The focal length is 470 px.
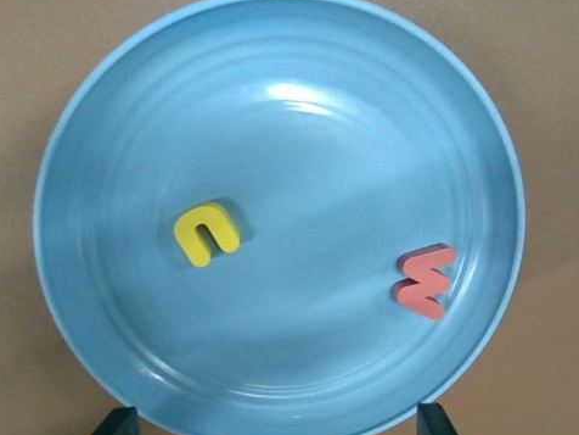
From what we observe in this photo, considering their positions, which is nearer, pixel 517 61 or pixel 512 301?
pixel 517 61

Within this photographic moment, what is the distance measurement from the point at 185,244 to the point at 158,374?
6.5 cm

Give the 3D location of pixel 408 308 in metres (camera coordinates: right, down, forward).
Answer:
(0.056, 0.043, 0.219)

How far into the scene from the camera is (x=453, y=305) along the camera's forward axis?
0.216 meters

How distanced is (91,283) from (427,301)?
0.488ft

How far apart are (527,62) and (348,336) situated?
14.6 cm

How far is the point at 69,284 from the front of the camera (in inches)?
7.68

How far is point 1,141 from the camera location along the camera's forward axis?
0.197 metres

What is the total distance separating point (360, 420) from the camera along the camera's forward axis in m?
0.220

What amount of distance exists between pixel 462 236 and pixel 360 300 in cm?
5.5

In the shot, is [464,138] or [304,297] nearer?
[464,138]

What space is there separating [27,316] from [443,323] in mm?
194

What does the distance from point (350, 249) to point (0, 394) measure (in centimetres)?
18.3

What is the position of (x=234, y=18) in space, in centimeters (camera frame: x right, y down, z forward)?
(-2.0, -7.1, 17.2)

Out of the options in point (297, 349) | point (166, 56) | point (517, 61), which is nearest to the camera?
point (166, 56)

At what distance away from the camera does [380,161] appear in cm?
20.3

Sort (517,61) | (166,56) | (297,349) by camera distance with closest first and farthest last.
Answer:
(166,56) < (517,61) < (297,349)

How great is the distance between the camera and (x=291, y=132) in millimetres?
198

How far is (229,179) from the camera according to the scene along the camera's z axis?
20.2cm

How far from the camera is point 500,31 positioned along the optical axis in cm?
19.5

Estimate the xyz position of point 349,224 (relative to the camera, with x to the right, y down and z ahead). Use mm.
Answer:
(27, 3, 211)

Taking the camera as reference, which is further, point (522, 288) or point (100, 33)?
point (522, 288)

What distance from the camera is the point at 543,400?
250 millimetres
